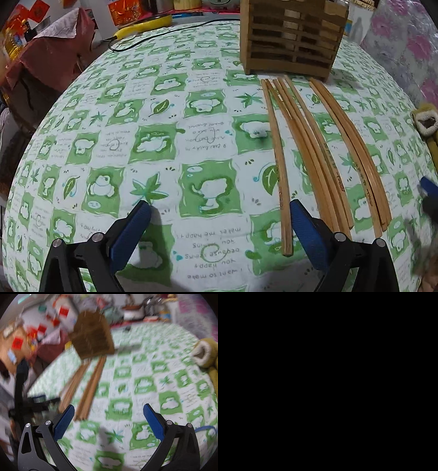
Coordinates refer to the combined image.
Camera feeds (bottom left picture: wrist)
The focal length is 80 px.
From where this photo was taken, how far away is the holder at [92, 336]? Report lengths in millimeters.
246mm
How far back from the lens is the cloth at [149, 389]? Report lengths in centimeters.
14.4cm
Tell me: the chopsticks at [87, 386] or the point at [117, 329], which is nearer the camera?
the chopsticks at [87, 386]
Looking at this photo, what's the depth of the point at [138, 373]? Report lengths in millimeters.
185mm
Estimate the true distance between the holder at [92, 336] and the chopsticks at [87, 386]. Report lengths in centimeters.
16.7cm
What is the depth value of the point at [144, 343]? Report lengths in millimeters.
283mm
